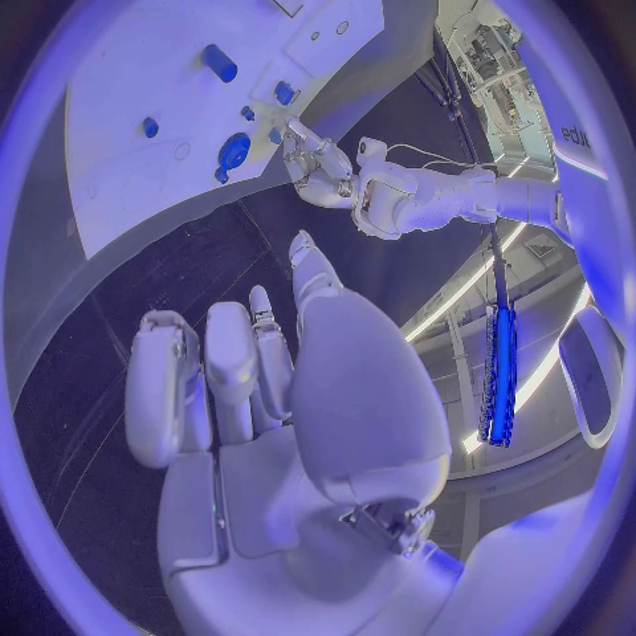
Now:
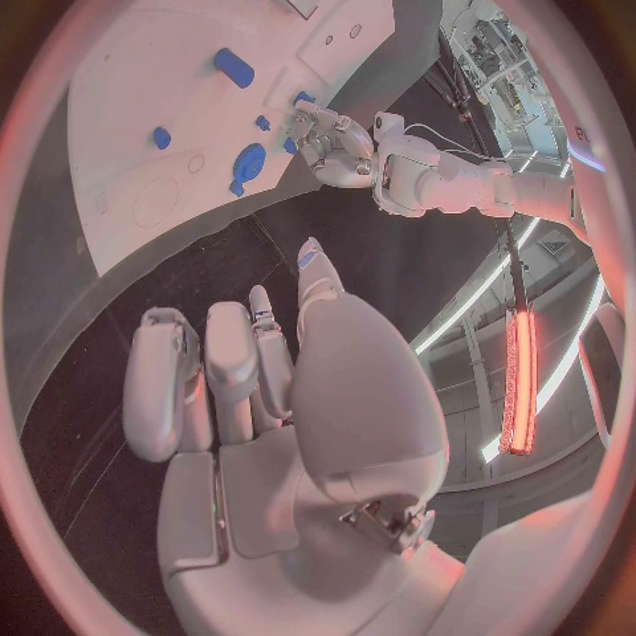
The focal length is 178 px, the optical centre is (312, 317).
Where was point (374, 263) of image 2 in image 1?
[359, 254]
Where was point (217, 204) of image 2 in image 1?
[202, 191]
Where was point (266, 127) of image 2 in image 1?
[251, 118]
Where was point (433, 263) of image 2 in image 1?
[418, 257]
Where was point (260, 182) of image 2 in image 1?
[245, 170]
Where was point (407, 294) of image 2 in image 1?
[391, 286]
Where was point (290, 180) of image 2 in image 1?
[275, 170]
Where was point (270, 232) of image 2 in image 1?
[257, 220]
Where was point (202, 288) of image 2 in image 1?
[187, 274]
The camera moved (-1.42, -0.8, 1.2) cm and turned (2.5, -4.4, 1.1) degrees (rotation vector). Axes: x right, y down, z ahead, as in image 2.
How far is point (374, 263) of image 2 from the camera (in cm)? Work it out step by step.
Match in image 1: (359, 254)
Lens distortion: too large to triangulate
Estimated depth ≈ 103.7 cm
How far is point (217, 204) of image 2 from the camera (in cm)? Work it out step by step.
Match in image 1: (202, 191)
Lens distortion: too large to triangulate
Estimated depth ≈ 26.6 cm
